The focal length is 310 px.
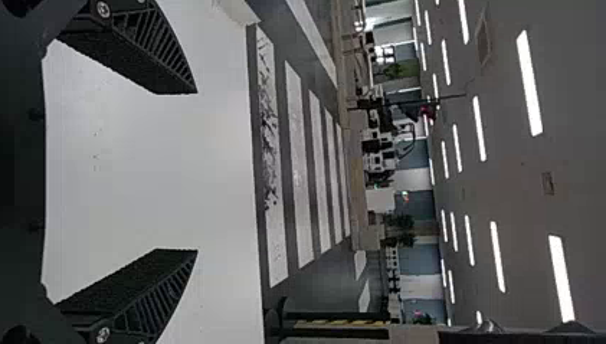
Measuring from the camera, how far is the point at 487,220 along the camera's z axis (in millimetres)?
6160

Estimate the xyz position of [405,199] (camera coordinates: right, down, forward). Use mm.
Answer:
(4195, 1124, 12801)

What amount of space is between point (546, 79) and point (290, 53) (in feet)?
9.224

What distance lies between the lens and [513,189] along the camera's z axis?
15.015ft

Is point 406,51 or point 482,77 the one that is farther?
point 406,51

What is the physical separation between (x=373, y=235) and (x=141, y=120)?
6736 millimetres

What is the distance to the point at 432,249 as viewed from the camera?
501.26 inches

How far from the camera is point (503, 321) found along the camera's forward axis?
5.706m

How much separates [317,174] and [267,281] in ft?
6.859

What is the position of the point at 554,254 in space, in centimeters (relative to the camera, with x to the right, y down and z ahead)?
(282.3, 92.1, 344.4)

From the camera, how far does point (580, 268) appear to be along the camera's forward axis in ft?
9.862

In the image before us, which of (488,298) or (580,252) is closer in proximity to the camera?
(580,252)

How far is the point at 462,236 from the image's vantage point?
28.708ft

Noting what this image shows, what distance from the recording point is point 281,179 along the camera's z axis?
9.734 ft

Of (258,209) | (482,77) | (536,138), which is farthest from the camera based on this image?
(482,77)

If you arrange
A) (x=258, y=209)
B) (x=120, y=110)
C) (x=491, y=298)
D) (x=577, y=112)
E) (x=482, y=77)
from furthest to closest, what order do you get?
(x=491, y=298)
(x=482, y=77)
(x=577, y=112)
(x=258, y=209)
(x=120, y=110)

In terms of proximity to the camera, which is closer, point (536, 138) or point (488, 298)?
point (536, 138)

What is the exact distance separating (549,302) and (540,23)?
3279 millimetres

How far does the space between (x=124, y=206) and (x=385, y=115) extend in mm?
10119

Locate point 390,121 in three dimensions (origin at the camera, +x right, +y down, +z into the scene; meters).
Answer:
(2.893, -1.666, 10.272)

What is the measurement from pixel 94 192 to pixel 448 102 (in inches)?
379.99

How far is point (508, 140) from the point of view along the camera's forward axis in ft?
14.933

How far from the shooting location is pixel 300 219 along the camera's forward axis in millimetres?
3387
